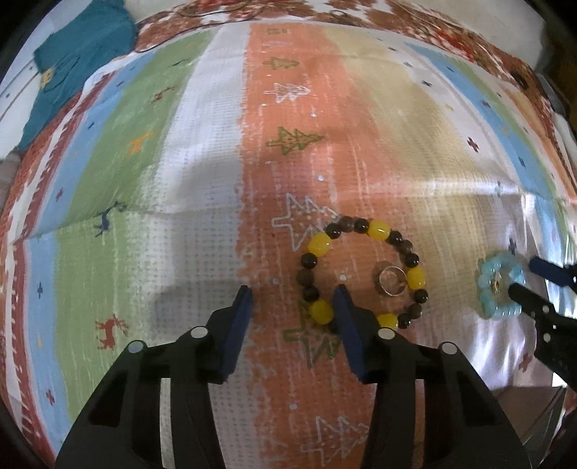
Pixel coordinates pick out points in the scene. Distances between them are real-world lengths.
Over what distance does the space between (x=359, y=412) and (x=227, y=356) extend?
8.5 centimetres

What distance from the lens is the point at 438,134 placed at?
16.2 cm

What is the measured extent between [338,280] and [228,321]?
66 millimetres

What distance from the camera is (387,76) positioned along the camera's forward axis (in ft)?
0.65

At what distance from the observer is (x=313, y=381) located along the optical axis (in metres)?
0.10

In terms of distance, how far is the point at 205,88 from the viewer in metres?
0.18

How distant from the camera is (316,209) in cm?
13.6

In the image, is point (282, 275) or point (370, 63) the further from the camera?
point (370, 63)

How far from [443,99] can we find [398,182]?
0.18m

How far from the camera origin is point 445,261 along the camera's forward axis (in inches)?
4.93

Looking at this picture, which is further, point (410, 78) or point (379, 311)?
point (410, 78)

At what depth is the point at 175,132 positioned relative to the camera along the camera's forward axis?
154mm

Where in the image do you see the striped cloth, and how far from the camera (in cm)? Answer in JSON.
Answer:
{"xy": [180, 162], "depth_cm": 14.2}

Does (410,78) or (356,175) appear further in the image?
(410,78)

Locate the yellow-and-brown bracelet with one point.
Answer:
(364, 274)

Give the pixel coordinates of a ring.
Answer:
(390, 282)

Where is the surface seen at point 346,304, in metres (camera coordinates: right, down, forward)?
(0.025, 0.030, 0.096)

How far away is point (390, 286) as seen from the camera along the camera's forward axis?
4.78 inches

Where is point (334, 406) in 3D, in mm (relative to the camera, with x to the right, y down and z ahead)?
(23, 91, 93)

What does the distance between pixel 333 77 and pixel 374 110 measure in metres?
0.07
